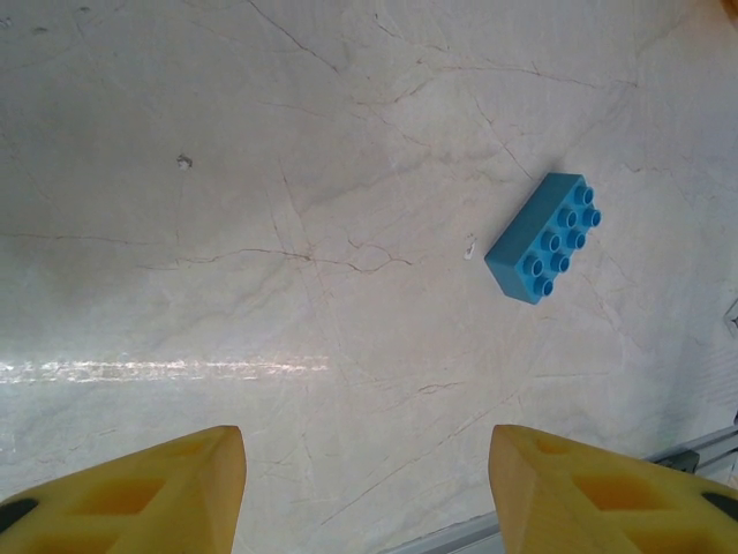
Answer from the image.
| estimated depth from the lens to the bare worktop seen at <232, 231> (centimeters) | 15.1 |
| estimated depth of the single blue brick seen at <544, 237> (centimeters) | 21.8 |
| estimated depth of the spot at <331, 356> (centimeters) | 18.7 |
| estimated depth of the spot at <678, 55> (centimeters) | 29.0 |
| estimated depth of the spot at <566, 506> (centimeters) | 6.0 |
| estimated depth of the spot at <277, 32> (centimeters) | 14.4 |
